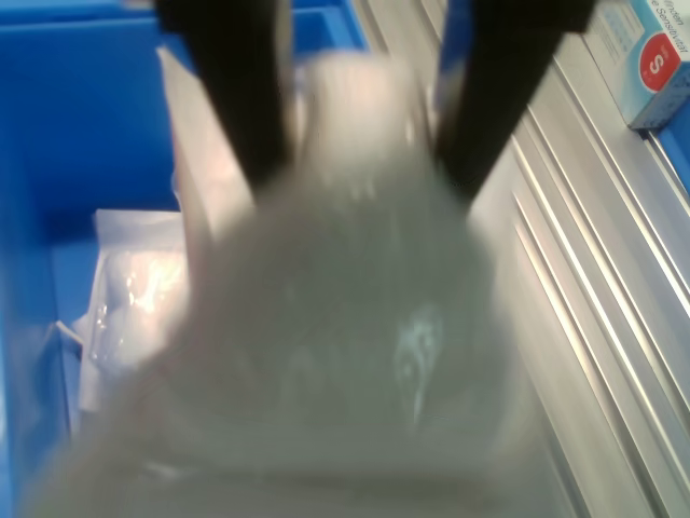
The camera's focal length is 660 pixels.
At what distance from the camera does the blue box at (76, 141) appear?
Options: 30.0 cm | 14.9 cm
30.0 cm
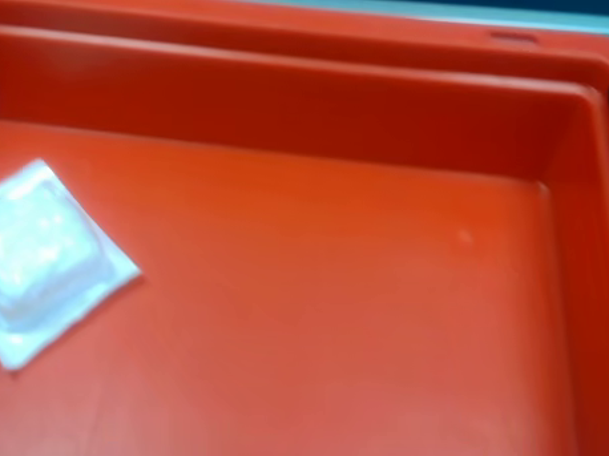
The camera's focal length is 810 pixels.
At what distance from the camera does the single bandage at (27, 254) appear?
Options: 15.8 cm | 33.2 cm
33.2 cm
